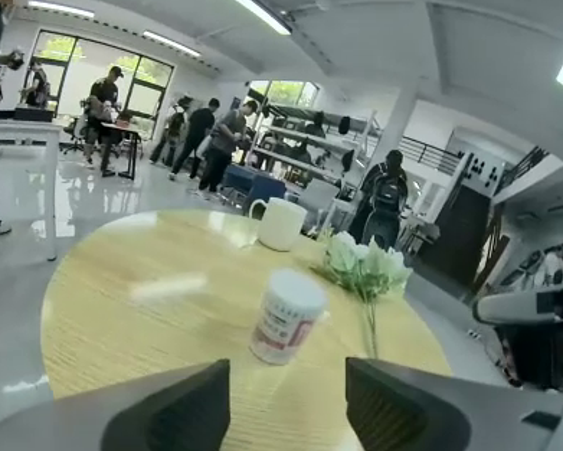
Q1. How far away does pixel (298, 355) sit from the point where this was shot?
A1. 19 centimetres

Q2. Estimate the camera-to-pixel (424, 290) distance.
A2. 264 centimetres

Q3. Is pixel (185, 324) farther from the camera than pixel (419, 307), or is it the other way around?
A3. pixel (419, 307)

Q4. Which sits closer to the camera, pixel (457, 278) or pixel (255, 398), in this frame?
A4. pixel (255, 398)

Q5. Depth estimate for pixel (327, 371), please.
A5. 18 centimetres

